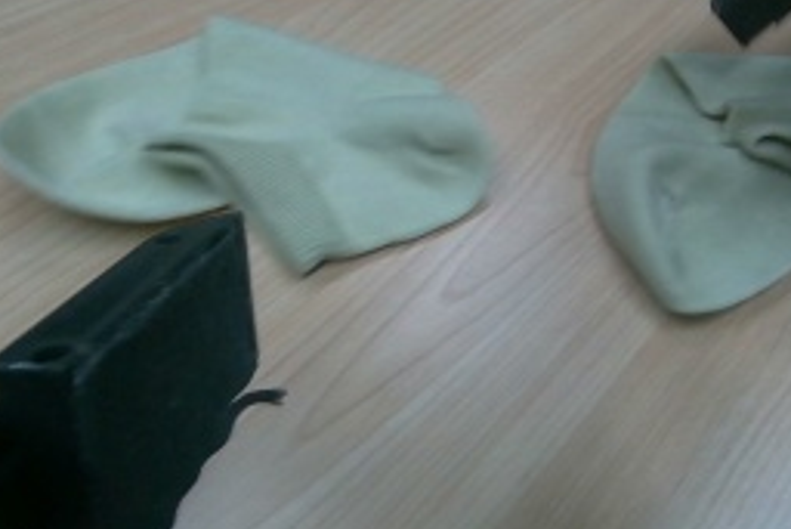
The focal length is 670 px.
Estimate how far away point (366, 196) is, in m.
0.194
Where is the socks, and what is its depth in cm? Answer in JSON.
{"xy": [248, 140], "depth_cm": 19.4}
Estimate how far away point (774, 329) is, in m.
0.173
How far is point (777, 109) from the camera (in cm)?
22.0
